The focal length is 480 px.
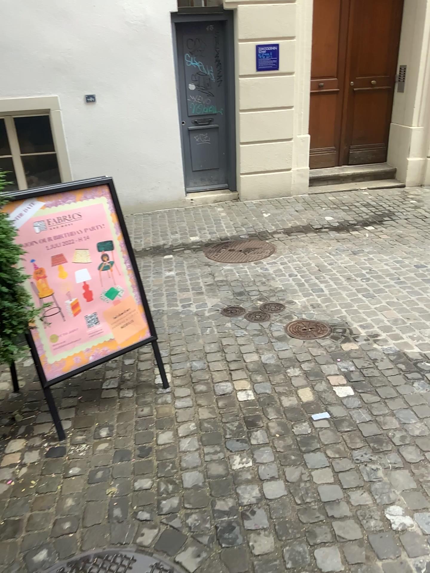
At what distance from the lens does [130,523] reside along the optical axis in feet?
5.88

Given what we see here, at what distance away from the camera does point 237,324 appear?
3.22 metres

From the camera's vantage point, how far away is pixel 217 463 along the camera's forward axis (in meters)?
2.05

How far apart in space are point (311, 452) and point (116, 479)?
2.75 ft

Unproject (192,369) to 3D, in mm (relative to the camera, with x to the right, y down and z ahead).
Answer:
(-124, 515, 2754)

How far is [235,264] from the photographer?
4367 mm

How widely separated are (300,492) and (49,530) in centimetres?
96

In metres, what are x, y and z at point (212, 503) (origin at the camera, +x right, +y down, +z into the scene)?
(0.00, 0.87, 1.85)

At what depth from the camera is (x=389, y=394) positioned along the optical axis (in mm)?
2396

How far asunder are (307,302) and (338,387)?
1079 mm

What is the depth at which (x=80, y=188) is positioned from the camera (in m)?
2.33

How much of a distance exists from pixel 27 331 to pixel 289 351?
1513 millimetres

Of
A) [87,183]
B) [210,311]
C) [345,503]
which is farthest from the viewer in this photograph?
[210,311]

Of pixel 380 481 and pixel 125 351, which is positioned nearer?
pixel 380 481

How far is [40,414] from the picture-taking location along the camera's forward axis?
2.47 meters

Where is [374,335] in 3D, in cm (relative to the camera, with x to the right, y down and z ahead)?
(99, 34, 296)

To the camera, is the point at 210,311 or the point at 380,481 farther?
the point at 210,311

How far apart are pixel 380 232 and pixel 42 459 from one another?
390 centimetres

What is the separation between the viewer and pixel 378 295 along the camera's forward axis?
3500mm

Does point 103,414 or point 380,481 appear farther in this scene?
point 103,414

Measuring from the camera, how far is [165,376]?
271 centimetres

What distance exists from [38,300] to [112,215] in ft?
1.86

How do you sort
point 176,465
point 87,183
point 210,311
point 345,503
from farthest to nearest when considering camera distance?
point 210,311, point 87,183, point 176,465, point 345,503
